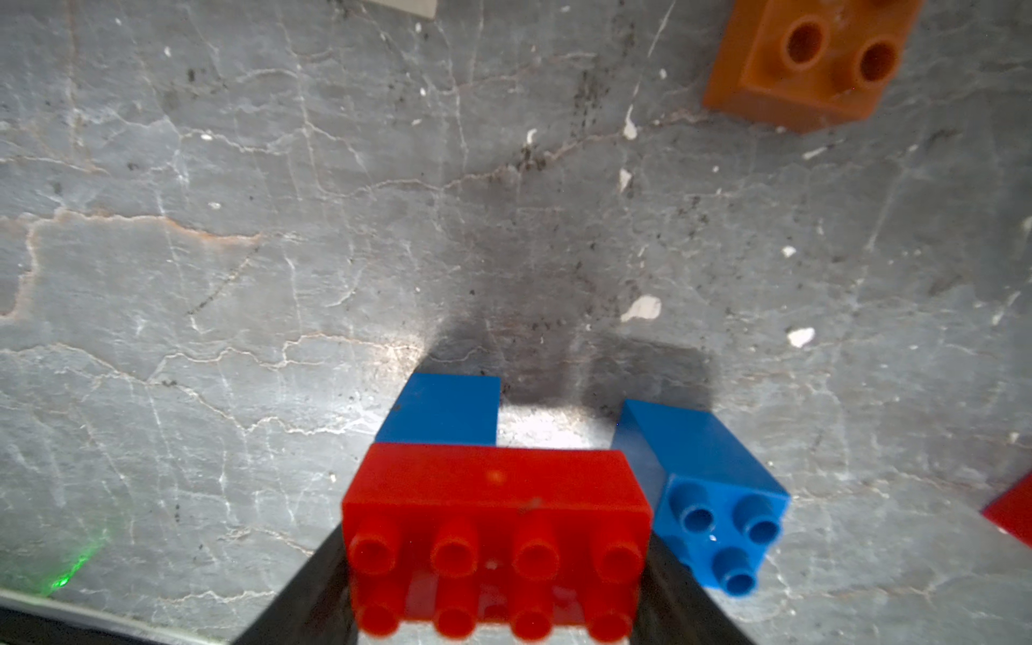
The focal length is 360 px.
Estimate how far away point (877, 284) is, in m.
0.112
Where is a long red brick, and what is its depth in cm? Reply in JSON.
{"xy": [497, 531], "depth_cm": 7.6}
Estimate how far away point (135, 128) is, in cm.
11.1
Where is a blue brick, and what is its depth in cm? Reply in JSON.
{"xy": [447, 411], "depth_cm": 10.8}
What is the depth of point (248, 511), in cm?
15.0
